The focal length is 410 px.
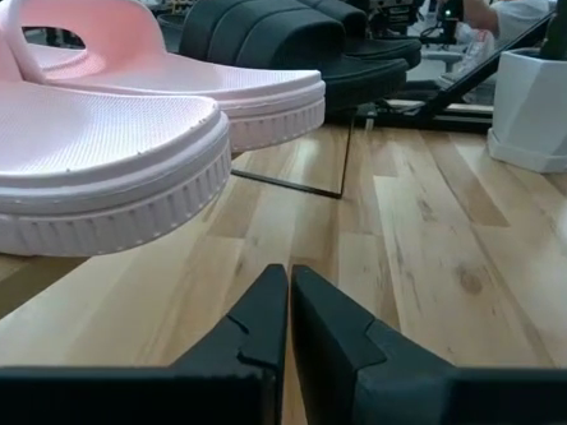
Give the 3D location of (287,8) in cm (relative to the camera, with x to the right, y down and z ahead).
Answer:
(0.2, -13.1, 26.5)

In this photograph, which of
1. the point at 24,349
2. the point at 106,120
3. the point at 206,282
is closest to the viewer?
the point at 106,120

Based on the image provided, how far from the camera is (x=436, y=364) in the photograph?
0.06m

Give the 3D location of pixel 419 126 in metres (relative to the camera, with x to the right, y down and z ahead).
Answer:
(0.227, -0.144, 0.712)

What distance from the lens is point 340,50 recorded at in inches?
11.01

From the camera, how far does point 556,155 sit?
55.9cm

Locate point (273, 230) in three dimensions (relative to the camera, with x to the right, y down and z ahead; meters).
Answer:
(-0.010, 0.018, 0.411)

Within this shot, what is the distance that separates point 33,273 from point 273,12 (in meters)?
0.21

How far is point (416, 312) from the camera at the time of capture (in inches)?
12.63

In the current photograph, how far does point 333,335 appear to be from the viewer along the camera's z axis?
0.07 meters

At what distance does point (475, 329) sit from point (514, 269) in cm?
9.9

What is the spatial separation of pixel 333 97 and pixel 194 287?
187 mm

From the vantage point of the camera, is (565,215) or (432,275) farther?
(565,215)

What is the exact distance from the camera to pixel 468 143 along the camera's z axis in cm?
65.7

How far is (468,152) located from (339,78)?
457 millimetres

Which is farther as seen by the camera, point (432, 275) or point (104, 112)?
point (432, 275)

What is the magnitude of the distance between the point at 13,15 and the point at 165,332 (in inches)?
8.20

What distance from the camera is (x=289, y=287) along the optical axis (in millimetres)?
92

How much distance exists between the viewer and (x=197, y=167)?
114 millimetres

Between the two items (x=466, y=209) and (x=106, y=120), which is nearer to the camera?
(x=106, y=120)

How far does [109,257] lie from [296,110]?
0.26 m

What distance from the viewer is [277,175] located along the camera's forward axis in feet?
1.71

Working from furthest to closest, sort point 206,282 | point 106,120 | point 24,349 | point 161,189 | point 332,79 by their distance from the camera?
point 206,282 > point 24,349 > point 332,79 > point 106,120 > point 161,189
